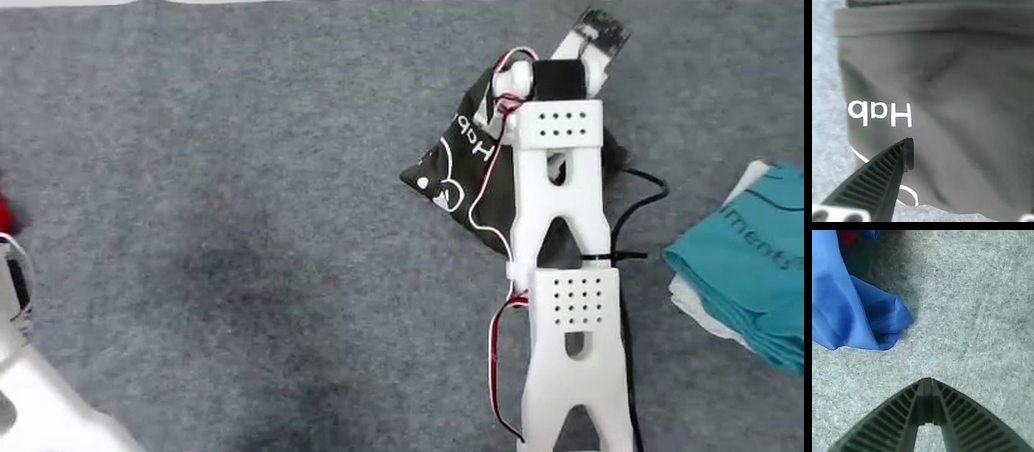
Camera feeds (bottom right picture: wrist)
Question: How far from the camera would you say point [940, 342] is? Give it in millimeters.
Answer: 282 mm.

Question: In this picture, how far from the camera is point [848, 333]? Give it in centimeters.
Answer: 27.8 cm.

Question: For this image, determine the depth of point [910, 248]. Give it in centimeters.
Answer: 29.1 cm.

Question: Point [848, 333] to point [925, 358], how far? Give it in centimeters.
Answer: 7.6 cm.

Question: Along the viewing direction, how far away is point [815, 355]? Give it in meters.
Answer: 0.316 m.

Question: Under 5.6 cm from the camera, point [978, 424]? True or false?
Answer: False.

